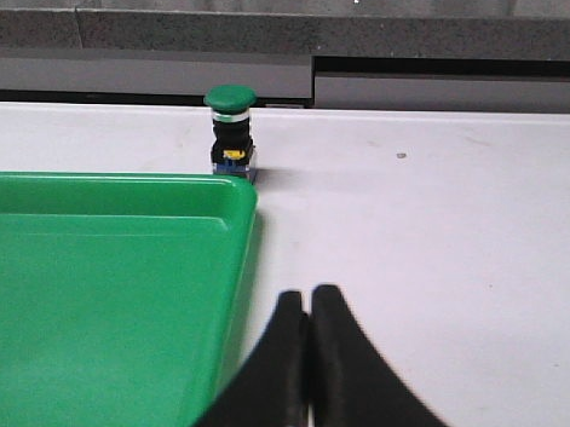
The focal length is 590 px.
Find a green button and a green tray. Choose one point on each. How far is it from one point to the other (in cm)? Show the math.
Green button: pixel (229, 99), depth ≈ 43.5 cm
Green tray: pixel (79, 293), depth ≈ 37.0 cm
Gap in the image plane ≈ 15.3 cm
Depth gap = 43.5 - 37.0 = 6.5 cm
Total distance = √(gap in the image plane² + depth gap²) = √(15.3² + 6.5²) = 16.6 cm
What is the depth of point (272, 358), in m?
0.087
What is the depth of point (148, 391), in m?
0.306
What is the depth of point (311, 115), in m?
0.591
